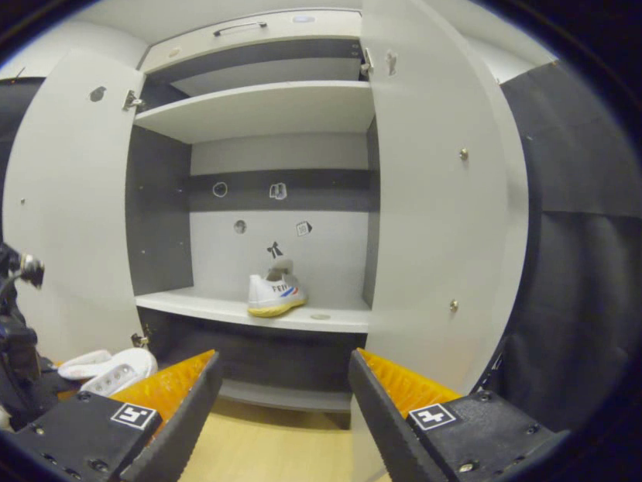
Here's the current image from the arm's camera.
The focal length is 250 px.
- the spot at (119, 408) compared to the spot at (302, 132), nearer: the spot at (119, 408)
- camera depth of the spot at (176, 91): 18.9 inches
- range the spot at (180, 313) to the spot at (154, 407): 15.5 inches
